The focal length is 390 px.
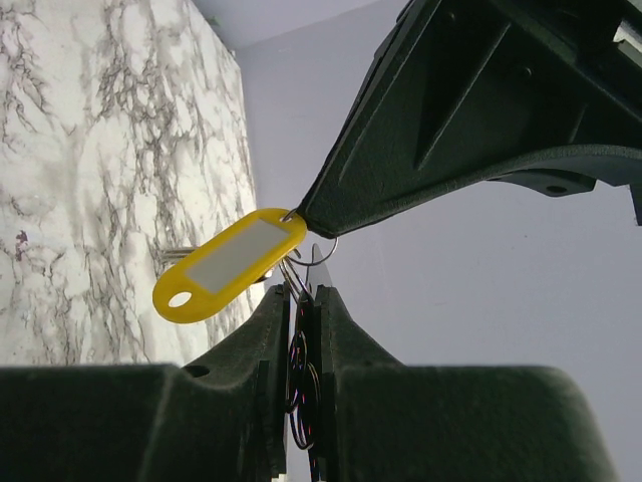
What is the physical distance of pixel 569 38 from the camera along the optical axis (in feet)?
0.38

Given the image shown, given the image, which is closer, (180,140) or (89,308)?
(89,308)

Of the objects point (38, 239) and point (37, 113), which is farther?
point (37, 113)

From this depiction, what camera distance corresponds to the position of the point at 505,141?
0.13 meters

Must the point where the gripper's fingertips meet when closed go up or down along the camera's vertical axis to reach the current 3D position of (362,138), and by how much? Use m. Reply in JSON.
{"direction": "up", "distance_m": 0.051}

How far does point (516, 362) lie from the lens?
65.2cm

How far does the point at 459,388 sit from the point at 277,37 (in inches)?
39.37

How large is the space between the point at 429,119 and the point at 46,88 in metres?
0.39

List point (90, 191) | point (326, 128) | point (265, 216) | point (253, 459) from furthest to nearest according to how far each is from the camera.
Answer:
point (326, 128) > point (90, 191) > point (265, 216) > point (253, 459)

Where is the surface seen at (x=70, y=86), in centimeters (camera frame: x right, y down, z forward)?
(-25.2, -15.6, 38.6)

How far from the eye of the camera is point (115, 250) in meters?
0.40

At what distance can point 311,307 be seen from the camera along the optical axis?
4.78 inches

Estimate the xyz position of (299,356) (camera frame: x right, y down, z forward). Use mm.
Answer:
(-7, 31, 109)

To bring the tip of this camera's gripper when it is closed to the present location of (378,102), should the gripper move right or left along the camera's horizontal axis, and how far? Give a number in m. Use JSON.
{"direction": "right", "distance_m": 0.022}

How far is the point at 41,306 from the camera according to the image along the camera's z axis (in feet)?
1.02

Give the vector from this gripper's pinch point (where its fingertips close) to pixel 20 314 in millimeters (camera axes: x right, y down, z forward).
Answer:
(-223, 34, 143)

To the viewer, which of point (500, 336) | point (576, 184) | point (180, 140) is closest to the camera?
point (576, 184)

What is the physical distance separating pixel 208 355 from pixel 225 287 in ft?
0.07

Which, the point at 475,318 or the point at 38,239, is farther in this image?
the point at 475,318

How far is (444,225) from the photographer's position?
0.72 meters

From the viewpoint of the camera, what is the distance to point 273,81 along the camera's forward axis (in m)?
0.88

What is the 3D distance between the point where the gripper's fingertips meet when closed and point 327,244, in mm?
628

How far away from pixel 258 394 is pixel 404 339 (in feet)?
2.21

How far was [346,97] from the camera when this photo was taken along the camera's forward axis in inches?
32.65

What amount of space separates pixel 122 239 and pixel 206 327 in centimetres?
18.1

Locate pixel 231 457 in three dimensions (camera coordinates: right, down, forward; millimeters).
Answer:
(-14, 31, 57)

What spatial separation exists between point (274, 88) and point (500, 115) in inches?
32.65
